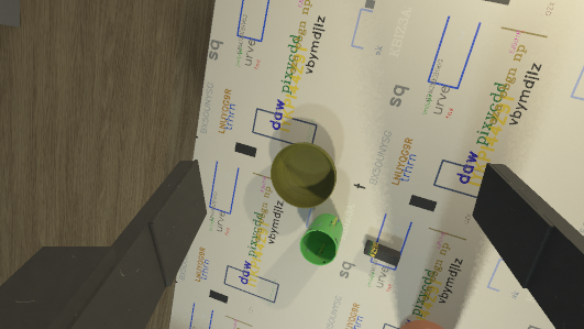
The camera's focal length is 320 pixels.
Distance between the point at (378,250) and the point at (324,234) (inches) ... 3.5
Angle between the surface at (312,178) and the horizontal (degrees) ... 0
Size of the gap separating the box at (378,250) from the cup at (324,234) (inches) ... 1.5
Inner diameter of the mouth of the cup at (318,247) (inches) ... 2.1
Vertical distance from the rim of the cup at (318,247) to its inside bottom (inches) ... 2.4
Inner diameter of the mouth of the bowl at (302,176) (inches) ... 3.8
